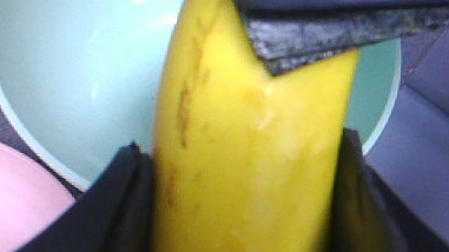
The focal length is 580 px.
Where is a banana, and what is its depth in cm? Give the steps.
Location: (246, 140)
Opposite edges: (153, 142), (336, 159)
Size in the image = √((336 − 153)² + (159 − 142)²) = 184 px
True size ≈ 3.6 cm
Distance from the camera = focal length × true size ÷ size in the image = 580 × 3.6 ÷ 184 = 11.3 cm
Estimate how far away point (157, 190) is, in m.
0.113
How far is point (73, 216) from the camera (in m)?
0.090
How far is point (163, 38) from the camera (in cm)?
36.3
